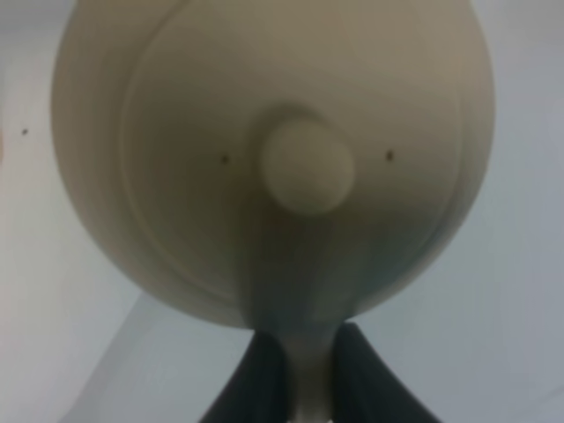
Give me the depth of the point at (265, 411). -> 8.3 cm
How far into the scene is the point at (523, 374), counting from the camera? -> 31.3 cm
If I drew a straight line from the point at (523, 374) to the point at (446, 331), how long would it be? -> 4.9 cm
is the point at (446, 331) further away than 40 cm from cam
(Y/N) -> N
